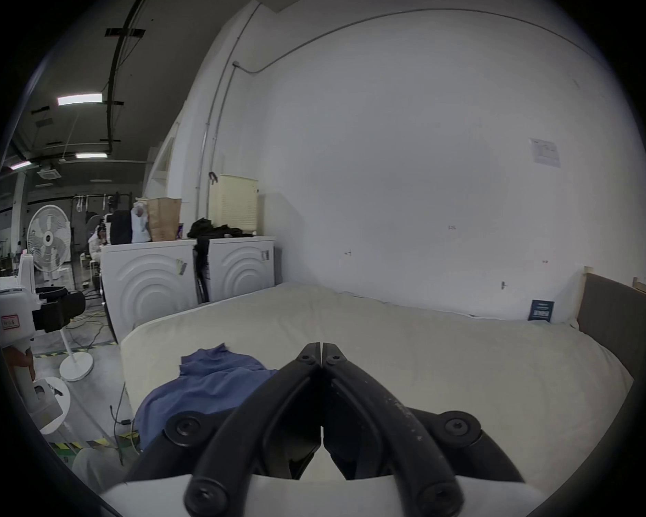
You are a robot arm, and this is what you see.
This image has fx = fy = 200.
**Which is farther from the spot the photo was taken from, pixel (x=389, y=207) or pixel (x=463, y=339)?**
pixel (x=389, y=207)

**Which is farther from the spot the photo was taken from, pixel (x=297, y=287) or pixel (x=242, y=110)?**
pixel (x=242, y=110)

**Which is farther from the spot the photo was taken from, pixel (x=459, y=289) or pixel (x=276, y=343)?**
pixel (x=459, y=289)

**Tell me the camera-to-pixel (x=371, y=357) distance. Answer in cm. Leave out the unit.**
54.3

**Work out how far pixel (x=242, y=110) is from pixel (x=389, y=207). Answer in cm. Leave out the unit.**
223.5

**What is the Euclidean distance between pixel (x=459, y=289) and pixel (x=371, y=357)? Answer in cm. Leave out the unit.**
71.4

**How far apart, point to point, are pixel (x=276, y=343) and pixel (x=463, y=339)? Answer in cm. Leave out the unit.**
71.2

